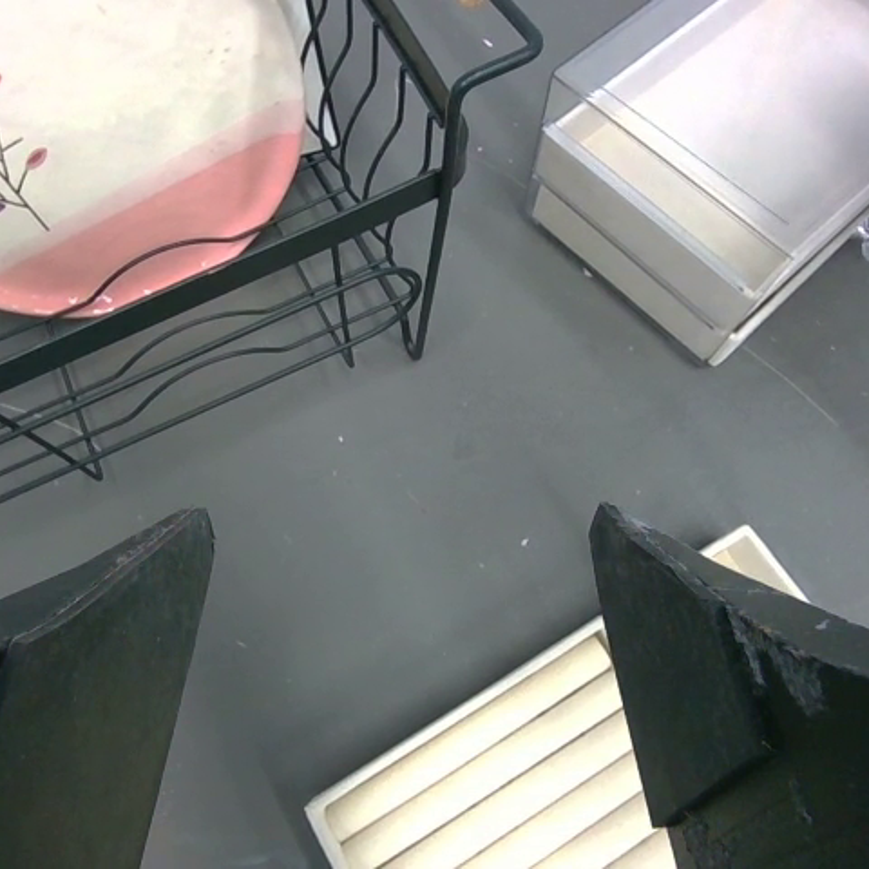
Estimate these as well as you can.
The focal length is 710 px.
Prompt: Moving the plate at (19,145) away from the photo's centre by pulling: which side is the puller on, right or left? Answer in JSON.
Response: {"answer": "left"}

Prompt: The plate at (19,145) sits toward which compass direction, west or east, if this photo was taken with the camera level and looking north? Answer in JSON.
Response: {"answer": "west"}

